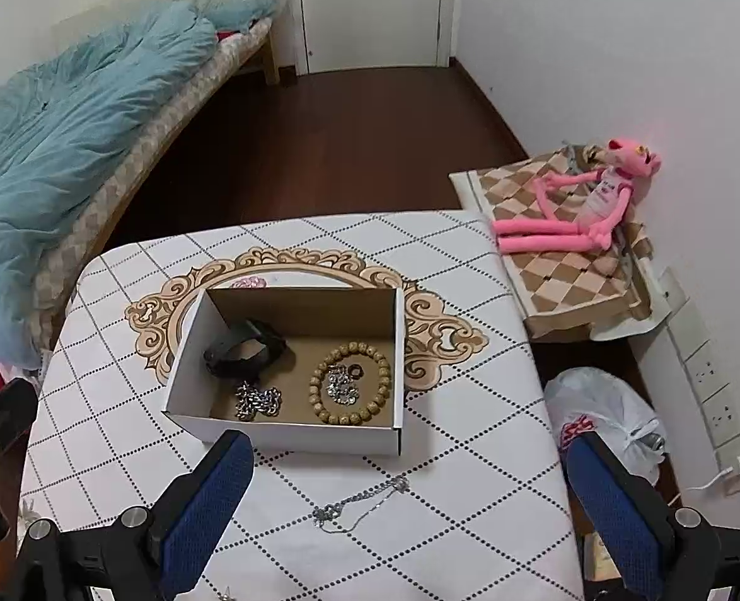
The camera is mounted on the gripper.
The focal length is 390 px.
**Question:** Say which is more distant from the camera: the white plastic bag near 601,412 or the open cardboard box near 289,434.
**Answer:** The white plastic bag

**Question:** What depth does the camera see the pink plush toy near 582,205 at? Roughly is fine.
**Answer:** 71 cm

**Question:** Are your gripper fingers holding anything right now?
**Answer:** No, they're empty

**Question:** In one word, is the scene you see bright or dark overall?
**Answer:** Bright

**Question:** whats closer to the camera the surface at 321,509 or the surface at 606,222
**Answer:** The surface at 321,509

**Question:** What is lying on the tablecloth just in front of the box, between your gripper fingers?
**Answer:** A thin silver chain

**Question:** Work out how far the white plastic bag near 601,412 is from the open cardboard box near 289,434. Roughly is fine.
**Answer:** 57 cm

